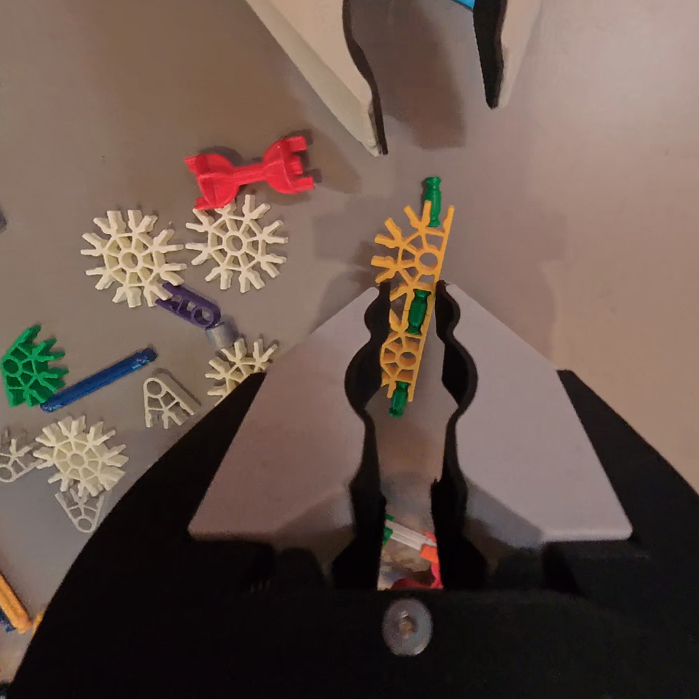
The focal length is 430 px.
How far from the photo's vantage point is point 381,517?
7.85 inches

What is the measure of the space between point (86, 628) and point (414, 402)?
14.2 centimetres

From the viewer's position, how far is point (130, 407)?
0.209 meters

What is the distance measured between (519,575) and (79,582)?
0.058 metres

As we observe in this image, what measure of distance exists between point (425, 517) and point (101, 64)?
0.732 feet

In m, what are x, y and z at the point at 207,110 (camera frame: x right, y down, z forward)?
(-0.050, -0.088, 0.164)

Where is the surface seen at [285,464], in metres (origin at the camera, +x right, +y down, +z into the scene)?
(-0.010, 0.019, 0.077)

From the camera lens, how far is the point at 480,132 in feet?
0.489

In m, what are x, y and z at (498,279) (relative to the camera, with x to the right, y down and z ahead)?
(0.061, -0.028, 0.164)

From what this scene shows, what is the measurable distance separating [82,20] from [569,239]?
0.192 metres

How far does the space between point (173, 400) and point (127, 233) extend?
0.230 ft

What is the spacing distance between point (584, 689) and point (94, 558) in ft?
0.209

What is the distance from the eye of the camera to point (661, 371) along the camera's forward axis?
0.164 meters

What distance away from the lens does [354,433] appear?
0.080 m

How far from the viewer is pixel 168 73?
16.2 centimetres

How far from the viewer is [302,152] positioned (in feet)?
0.532

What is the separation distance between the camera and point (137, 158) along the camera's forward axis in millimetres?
174

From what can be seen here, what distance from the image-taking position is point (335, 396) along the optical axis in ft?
0.291
